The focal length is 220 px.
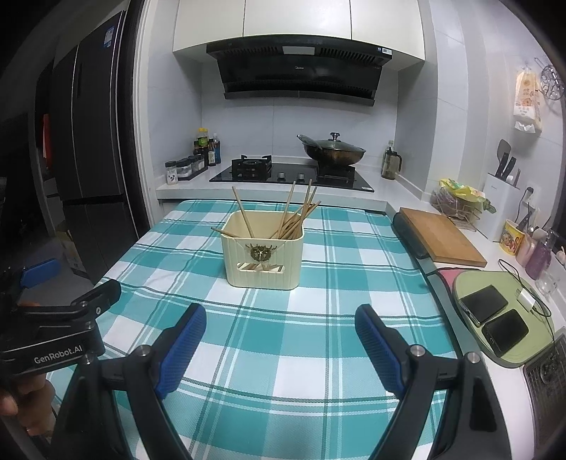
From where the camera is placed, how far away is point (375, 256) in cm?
56.9

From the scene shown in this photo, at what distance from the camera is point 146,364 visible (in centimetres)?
6.7

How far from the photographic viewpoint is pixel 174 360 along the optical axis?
0.258 feet

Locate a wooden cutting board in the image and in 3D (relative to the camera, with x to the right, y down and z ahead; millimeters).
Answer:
(442,240), at (471, -14, 500)

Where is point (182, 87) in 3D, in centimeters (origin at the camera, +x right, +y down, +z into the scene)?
(-54.2, -87.3, 88.4)

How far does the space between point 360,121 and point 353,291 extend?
1153 mm

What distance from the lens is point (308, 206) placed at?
444 millimetres

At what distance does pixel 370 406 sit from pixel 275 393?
0.148 meters

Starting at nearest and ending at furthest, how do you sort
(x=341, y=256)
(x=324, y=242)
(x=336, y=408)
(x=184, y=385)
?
1. (x=336, y=408)
2. (x=184, y=385)
3. (x=341, y=256)
4. (x=324, y=242)

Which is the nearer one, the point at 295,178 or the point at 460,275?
the point at 460,275

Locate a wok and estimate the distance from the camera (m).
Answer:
(330, 150), 0.899 m

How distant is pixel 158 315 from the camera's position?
14.86 inches

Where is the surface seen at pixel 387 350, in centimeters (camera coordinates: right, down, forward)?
(4.8, 4.7, 8.0)

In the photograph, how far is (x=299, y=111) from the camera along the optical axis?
115.3 centimetres

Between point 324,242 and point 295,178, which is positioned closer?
point 324,242

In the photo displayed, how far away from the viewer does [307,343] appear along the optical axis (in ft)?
1.143

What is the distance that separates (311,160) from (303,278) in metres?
1.018

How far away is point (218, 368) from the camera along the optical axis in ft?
0.979

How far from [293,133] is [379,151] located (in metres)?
0.566
